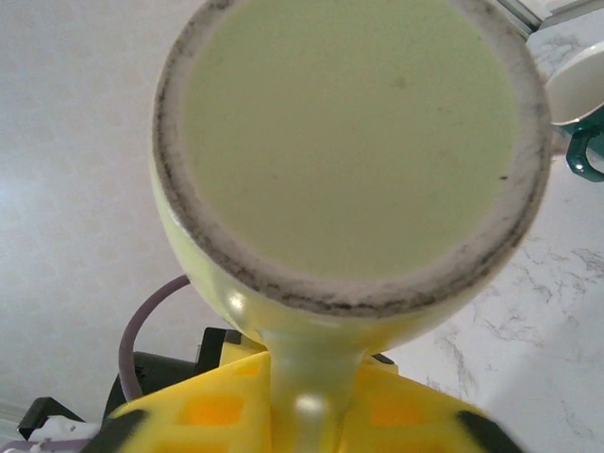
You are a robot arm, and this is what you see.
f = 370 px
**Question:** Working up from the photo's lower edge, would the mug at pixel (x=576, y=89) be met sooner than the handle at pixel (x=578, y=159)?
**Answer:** no

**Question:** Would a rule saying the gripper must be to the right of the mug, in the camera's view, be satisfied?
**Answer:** no

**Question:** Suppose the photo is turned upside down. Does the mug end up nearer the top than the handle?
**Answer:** no

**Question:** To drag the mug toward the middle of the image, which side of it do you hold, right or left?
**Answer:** left

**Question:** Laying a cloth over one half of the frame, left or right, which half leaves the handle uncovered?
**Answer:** left

